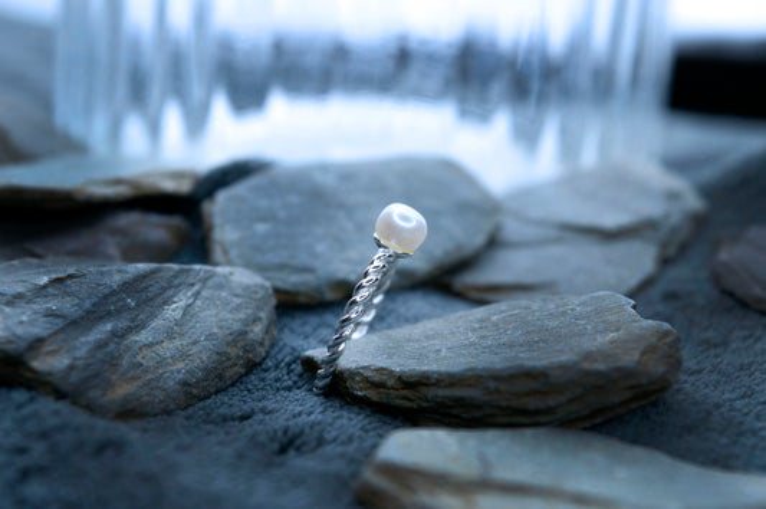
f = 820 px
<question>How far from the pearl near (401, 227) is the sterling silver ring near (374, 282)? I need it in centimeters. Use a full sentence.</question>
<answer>The vector from the sterling silver ring near (374, 282) to the pearl near (401, 227) has a length of 0.9 centimeters.</answer>
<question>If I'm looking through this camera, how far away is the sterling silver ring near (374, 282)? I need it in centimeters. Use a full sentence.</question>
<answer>In camera coordinates, the sterling silver ring near (374, 282) has a depth of 11.4 centimeters.</answer>
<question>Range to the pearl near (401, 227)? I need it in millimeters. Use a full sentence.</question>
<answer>Seen from the camera, the pearl near (401, 227) lies at a depth of 110 millimeters.</answer>
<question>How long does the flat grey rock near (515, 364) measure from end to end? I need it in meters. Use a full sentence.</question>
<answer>The true length of the flat grey rock near (515, 364), not its pixel size, is 0.047 meters.</answer>
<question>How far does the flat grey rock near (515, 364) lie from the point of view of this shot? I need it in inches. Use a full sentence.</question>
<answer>The flat grey rock near (515, 364) is at a depth of 4.0 inches.</answer>
